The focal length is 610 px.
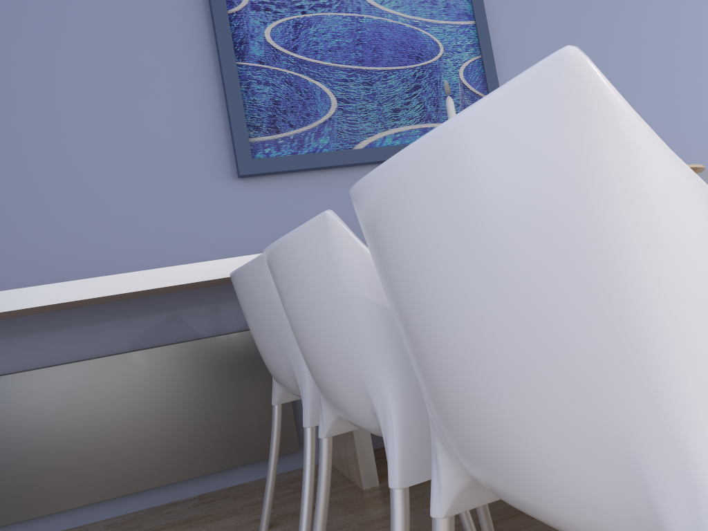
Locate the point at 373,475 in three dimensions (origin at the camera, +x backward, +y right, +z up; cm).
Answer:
(-208, 7, -71)

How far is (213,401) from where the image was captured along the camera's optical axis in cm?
231

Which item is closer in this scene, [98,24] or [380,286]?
[380,286]

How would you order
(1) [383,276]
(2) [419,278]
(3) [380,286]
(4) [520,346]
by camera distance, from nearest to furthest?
(4) [520,346] < (2) [419,278] < (1) [383,276] < (3) [380,286]

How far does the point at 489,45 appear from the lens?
9.31ft

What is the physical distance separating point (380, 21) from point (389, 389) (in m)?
2.16

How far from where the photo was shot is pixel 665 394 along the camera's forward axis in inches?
15.5

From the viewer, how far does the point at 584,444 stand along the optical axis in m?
0.45

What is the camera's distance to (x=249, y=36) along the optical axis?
2496mm

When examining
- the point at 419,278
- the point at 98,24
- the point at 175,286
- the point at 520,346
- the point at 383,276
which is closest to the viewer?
the point at 520,346

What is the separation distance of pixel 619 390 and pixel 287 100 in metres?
2.29

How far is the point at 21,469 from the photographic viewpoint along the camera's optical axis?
82.6 inches

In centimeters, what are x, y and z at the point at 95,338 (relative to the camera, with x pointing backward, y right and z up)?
(-228, -96, -27)

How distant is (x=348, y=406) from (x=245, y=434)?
4.65 ft

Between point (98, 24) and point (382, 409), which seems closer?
point (382, 409)

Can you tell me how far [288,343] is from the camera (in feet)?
4.90

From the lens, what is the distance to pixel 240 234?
8.14 feet

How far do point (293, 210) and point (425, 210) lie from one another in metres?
2.09

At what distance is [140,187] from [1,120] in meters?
0.54

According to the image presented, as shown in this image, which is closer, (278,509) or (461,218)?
(461,218)

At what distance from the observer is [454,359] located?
0.54m

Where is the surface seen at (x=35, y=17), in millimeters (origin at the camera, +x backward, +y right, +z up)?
(-2321, -1205, 938)

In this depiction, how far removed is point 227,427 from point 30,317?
0.82 meters
